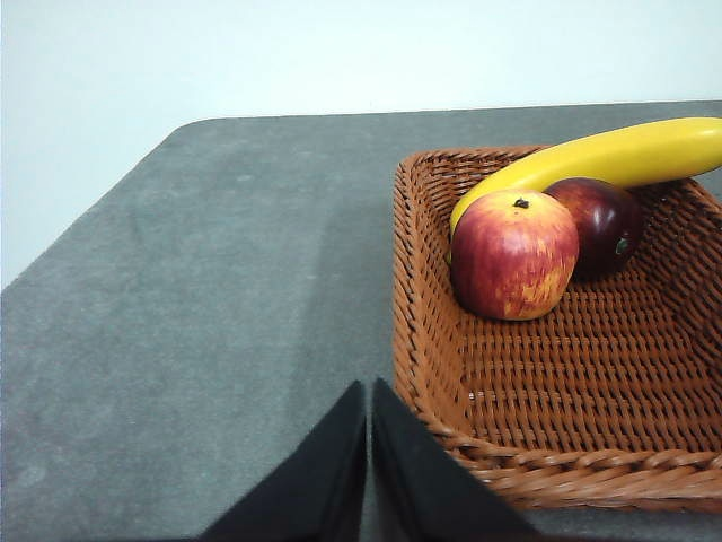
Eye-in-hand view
I'm wondering how far the wicker basket at column 434, row 373 is from the spot at pixel column 211, row 272. Use a full sentence.
Answer: The segment joining the spot at pixel column 211, row 272 and the wicker basket at column 434, row 373 has a length of 0.227 m.
Between the wicker basket at column 434, row 373 and the spot at pixel column 313, row 304, how much farther out is the latter? Use a full sentence.
Answer: Relative to the wicker basket at column 434, row 373, the spot at pixel column 313, row 304 is further back by 0.130 m.
In terms of distance to the camera, which is greater: the spot at pixel column 139, row 232 or the spot at pixel column 650, row 70? Use a full sentence.
Answer: Ranking the spot at pixel column 139, row 232 and the spot at pixel column 650, row 70 by depth, the farther comes out as the spot at pixel column 650, row 70.
Work out whether the spot at pixel column 690, row 211 or the spot at pixel column 295, row 521 is the more distant one. Use a full sentence.
Answer: Checking the spot at pixel column 690, row 211 against the spot at pixel column 295, row 521, the farther from the camera turns out to be the spot at pixel column 690, row 211.
Taking depth into account, what's the distance between the spot at pixel column 313, row 304 and the spot at pixel column 690, row 211? Use a full sentence.
Answer: The distance from the spot at pixel column 313, row 304 to the spot at pixel column 690, row 211 is 0.248 m.
I want to know how far the spot at pixel column 410, row 206 is from the camera. Use a full sentence.
Answer: The depth of the spot at pixel column 410, row 206 is 0.321 m.
Estimate depth: the spot at pixel column 211, row 272. Use a full sentence.
Answer: The scene depth at the spot at pixel column 211, row 272 is 0.386 m.
Distance, the spot at pixel column 139, row 232 to the spot at pixel column 295, row 521? Use a full sentence.
Answer: The straight-line distance between the spot at pixel column 139, row 232 and the spot at pixel column 295, row 521 is 0.426 m.
